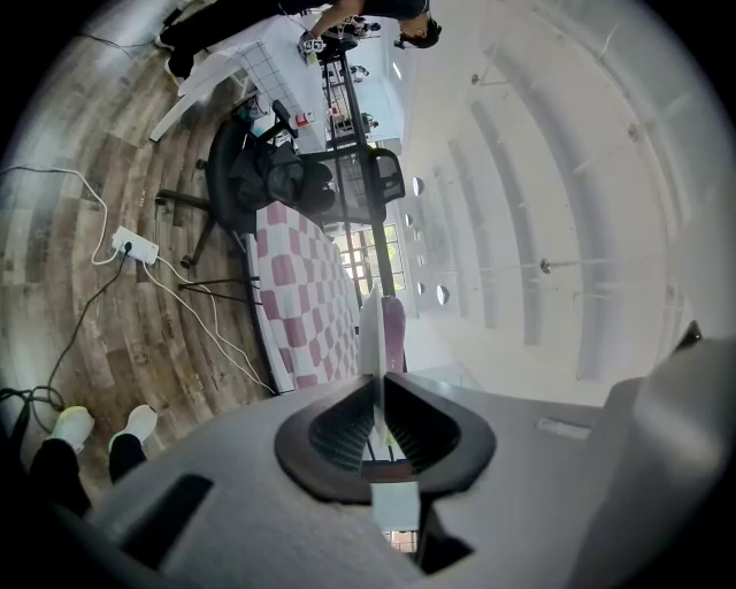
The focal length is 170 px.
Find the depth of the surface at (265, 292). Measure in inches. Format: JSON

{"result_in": 19.2}

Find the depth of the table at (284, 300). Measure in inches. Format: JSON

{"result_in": 19.4}

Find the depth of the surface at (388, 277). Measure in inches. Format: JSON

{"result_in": 47.0}

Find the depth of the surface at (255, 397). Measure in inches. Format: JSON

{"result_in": 41.7}

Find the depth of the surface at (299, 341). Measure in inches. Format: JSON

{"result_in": 20.0}

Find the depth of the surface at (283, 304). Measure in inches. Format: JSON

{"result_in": 19.5}

